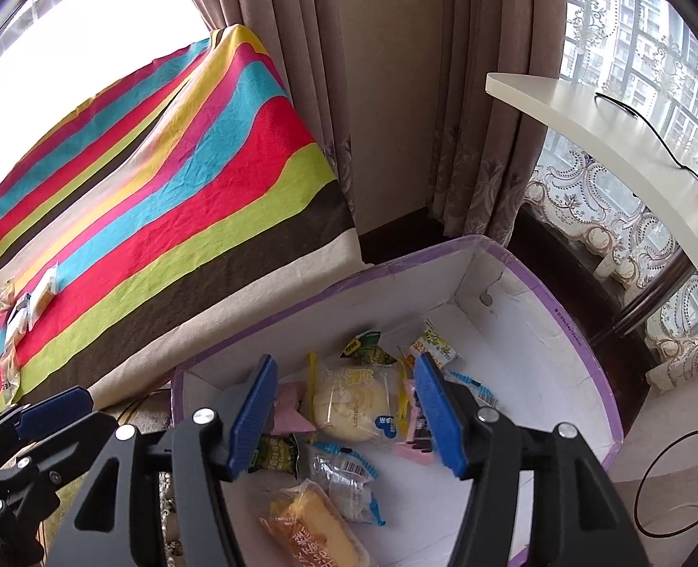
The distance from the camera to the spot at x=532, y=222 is 89.5 centimeters.
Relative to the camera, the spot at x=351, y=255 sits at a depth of 21.0 centimeters.
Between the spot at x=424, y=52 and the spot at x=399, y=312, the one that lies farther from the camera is the spot at x=424, y=52.
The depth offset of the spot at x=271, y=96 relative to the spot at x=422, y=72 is -34.2 centimeters.
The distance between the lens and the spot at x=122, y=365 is 16.4 centimeters.
